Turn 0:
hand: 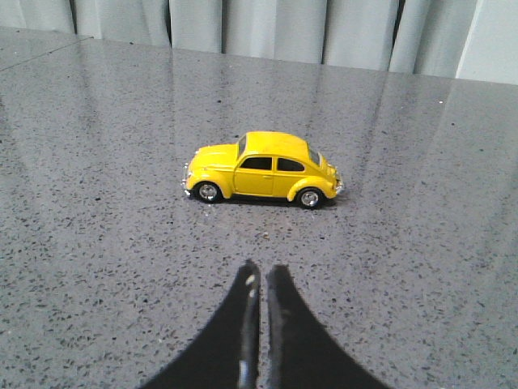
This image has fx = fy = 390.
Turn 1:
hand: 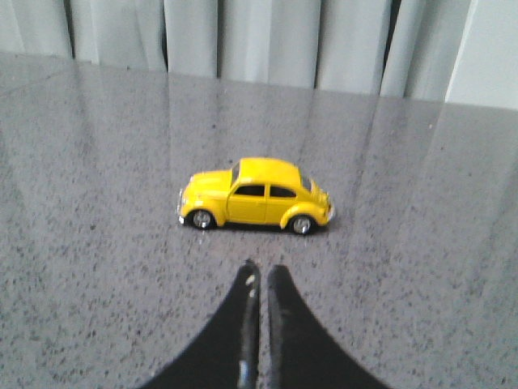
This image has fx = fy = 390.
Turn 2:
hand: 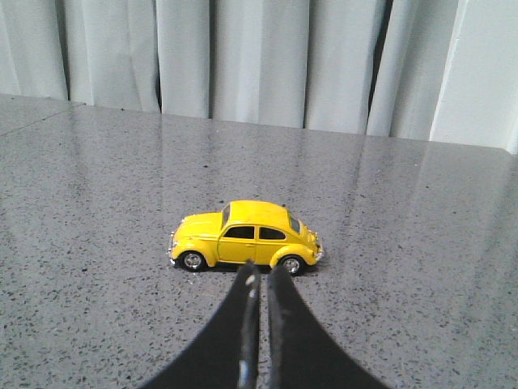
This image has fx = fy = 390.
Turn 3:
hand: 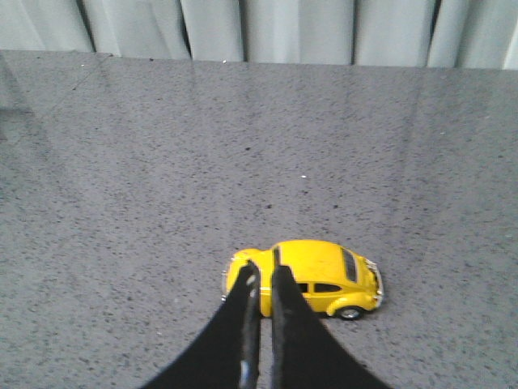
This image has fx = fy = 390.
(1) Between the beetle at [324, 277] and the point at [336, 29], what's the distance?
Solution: Roughly 38.4 cm.
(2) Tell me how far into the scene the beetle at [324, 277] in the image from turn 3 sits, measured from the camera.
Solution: The camera is 26.0 cm from the beetle at [324, 277] in the image from turn 3.
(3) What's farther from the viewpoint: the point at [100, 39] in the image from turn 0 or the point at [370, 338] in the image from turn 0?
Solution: the point at [100, 39] in the image from turn 0
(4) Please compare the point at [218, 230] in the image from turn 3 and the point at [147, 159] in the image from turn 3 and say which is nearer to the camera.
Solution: The point at [218, 230] in the image from turn 3 is nearer the lens.
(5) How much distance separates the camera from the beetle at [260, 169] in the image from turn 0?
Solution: The depth is 26.2 cm.
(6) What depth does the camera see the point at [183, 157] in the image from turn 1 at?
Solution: Depth: 37.3 cm.
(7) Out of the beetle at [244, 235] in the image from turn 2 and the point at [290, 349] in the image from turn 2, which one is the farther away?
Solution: The beetle at [244, 235] in the image from turn 2 is farther.
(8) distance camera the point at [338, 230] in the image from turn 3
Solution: 33.5 cm or so.
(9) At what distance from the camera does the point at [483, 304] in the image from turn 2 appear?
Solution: 26.9 cm, roughly.
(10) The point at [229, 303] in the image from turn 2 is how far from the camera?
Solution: About 8.9 cm.
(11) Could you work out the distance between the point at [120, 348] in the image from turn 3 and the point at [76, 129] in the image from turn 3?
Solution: Approximately 29.8 cm.
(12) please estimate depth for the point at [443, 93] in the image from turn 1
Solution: Close to 60.2 cm.
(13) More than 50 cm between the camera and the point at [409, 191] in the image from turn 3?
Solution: No
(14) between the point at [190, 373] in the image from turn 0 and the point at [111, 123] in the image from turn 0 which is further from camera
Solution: Farther: the point at [111, 123] in the image from turn 0
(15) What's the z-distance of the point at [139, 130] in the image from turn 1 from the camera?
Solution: That's 42.6 cm.
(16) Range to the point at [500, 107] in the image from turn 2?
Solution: Roughly 58.4 cm.
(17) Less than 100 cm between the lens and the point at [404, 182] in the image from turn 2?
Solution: Yes
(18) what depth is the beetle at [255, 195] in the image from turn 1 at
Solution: 26.7 cm.
